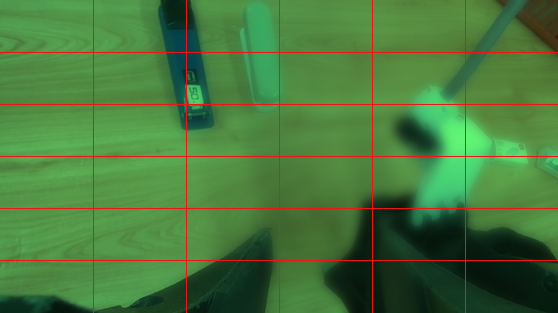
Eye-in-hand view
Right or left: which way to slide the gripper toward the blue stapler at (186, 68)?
left
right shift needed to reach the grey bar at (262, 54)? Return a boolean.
false
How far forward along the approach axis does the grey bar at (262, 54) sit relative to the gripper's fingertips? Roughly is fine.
25 cm
